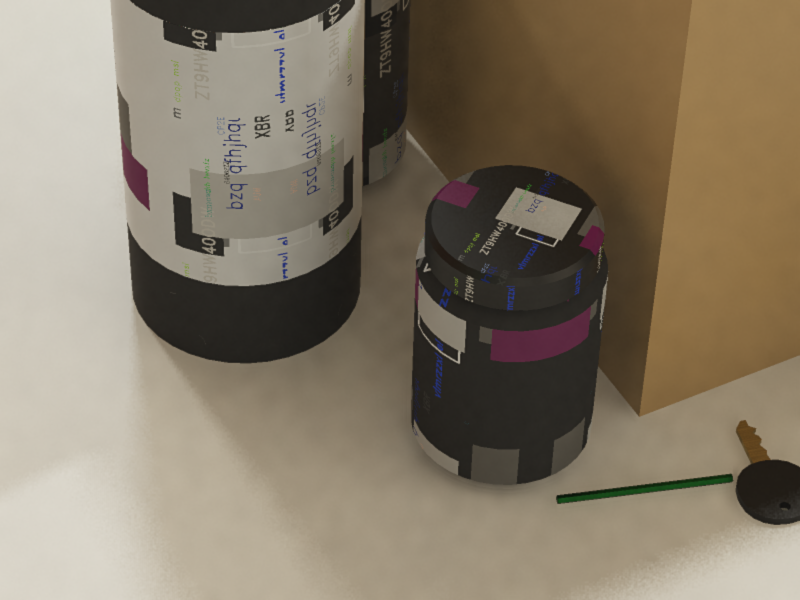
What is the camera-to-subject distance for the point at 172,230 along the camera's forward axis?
2.928 feet

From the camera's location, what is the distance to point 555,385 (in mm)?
852

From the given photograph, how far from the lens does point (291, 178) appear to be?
2.862ft

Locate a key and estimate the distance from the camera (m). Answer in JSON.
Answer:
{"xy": [767, 483], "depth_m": 0.888}

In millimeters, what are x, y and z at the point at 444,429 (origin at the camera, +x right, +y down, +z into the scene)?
(16, 45, 873)

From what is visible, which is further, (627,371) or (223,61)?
(627,371)

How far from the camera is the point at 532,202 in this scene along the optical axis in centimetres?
84.4

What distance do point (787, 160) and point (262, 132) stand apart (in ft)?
0.59

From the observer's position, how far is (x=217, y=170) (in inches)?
34.03

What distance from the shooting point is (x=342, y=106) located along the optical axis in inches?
34.24

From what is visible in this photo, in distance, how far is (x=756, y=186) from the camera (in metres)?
0.86

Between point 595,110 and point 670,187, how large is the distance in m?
0.05

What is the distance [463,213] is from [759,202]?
0.11m

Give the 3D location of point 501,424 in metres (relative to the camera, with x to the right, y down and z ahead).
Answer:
(0.035, 0.043, 0.860)

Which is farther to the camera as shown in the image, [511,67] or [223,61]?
[511,67]

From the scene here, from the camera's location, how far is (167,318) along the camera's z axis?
0.93m

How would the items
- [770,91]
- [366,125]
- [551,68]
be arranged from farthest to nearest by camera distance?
[366,125], [551,68], [770,91]

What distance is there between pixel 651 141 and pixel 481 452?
0.409 feet
